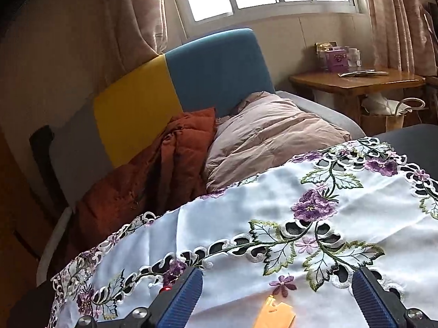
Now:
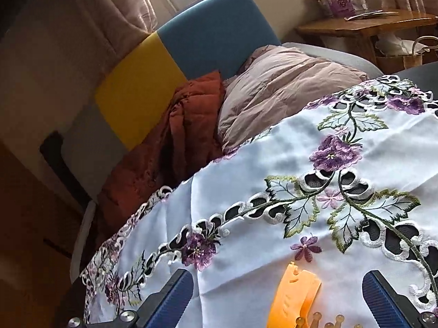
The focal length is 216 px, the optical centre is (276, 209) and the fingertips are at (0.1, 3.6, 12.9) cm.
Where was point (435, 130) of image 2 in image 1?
[404, 190]
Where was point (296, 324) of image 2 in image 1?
out of view
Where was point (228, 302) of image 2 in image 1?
[208, 327]
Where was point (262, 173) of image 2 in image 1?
[246, 216]
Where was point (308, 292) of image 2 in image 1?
[283, 322]
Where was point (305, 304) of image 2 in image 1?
out of view
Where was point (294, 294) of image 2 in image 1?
[272, 323]
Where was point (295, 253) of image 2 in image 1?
[273, 288]
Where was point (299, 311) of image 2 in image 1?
out of view
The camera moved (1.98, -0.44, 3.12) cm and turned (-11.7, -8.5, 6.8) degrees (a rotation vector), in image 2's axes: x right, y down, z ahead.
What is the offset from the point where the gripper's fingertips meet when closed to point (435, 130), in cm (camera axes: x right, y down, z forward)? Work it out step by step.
Same point in image 1: (404, 190)
Lens distortion: too large to triangulate
Depth ≈ 20.8 cm
Right of the camera ≈ 20.4 cm
Down from the camera ≈ -10.3 cm
From the fingertips = (right, down, depth) − fingertips = (20.4, -10.3, 20.8) − (0.1, 3.6, 12.9) = (20.3, -13.9, 7.9) cm
Between the fingers? no
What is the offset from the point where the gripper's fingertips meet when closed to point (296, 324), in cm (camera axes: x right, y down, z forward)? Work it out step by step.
Same point in image 1: out of view, so can't triangulate
Depth ≈ 14.6 cm
Right of the camera ≈ 1.5 cm
Down from the camera ≈ 8.7 cm
From the fingertips = (right, down, depth) − fingertips = (1.5, 8.7, 14.6) − (0.1, 3.6, 12.9) = (1.4, 5.1, 1.7) cm
Between the fingers? no
